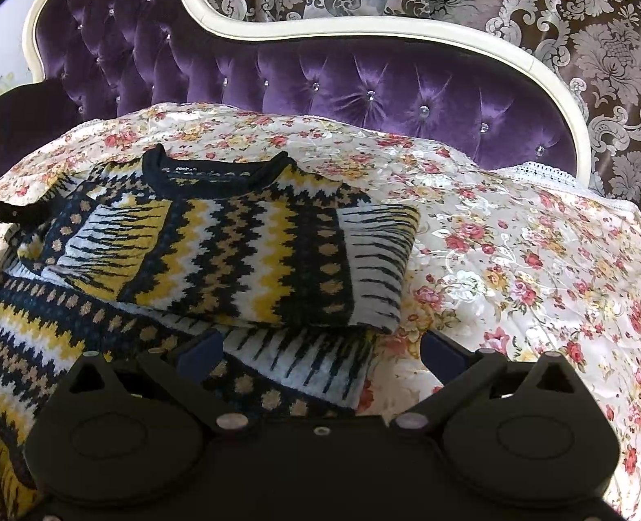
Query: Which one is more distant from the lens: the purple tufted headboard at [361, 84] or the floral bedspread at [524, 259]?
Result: the purple tufted headboard
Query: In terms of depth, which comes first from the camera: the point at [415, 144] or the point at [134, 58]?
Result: the point at [415, 144]
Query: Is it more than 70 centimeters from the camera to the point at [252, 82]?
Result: no
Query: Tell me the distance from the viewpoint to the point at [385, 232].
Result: 20.3 centimeters
